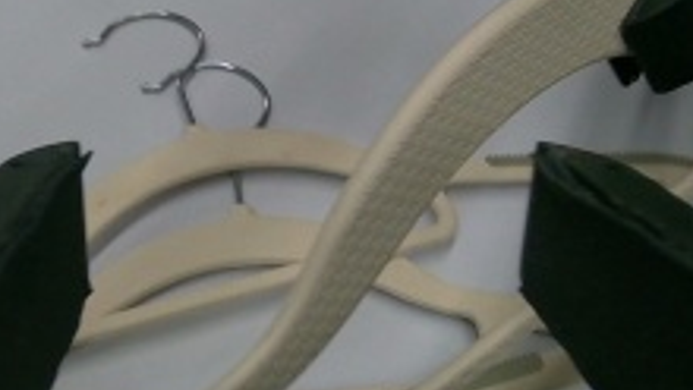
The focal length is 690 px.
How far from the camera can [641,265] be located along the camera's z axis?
0.270 ft

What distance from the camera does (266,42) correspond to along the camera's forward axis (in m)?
0.302

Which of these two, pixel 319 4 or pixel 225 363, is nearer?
pixel 225 363

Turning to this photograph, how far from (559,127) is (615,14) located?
0.163 meters

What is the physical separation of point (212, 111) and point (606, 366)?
0.688ft

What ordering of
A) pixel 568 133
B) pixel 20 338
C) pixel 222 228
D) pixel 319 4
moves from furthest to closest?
pixel 319 4
pixel 568 133
pixel 222 228
pixel 20 338

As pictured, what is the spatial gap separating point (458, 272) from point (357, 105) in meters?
0.082

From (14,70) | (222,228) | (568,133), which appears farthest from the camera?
(568,133)

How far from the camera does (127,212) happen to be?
239 mm

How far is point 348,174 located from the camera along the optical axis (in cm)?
26.4

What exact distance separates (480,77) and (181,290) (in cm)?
13.7

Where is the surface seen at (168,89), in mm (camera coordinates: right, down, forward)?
(-75, -44, 276)

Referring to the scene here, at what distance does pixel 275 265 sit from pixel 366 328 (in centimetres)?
3.7

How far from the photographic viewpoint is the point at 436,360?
22.7 cm

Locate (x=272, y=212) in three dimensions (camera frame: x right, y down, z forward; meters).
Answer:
(-0.028, 0.006, 0.250)

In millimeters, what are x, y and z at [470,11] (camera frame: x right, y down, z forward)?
(58, -88, 333)

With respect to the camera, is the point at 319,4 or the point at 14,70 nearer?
the point at 14,70

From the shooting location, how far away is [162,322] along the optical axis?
217mm

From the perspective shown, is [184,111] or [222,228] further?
[184,111]

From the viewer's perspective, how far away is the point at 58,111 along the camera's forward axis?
260 millimetres

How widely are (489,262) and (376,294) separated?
4.4 centimetres

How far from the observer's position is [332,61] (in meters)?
0.301

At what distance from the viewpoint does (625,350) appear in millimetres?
86
